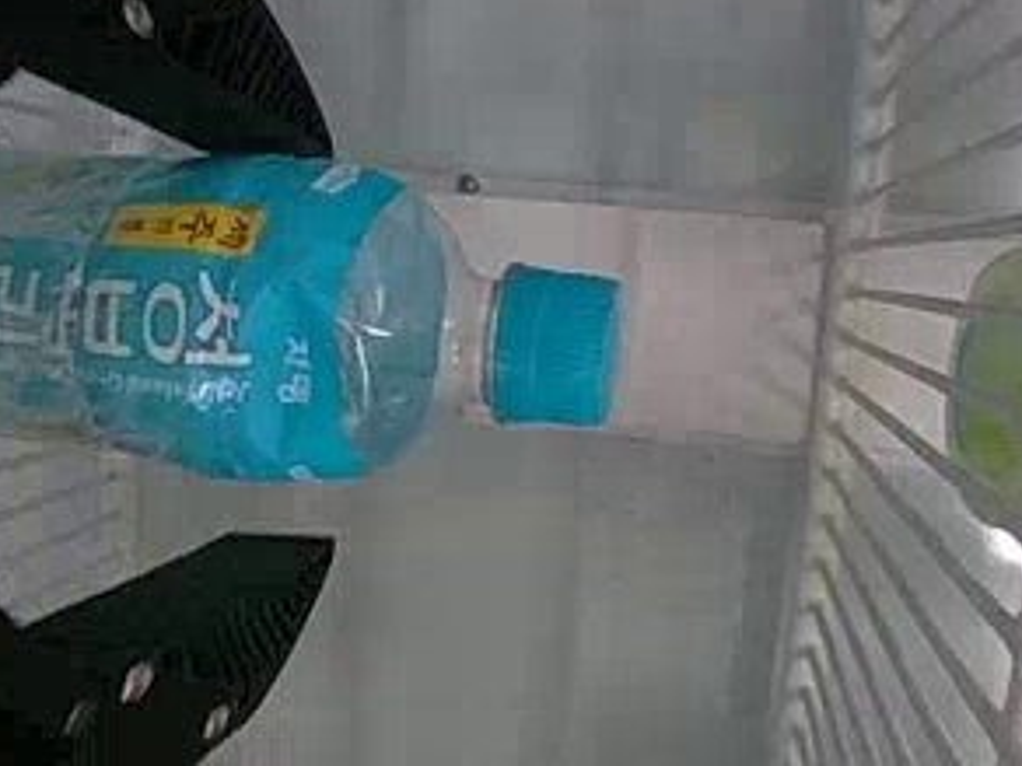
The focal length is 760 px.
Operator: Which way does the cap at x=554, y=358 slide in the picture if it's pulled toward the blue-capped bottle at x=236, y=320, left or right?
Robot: left
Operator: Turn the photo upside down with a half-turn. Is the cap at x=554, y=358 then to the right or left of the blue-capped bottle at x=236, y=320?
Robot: left
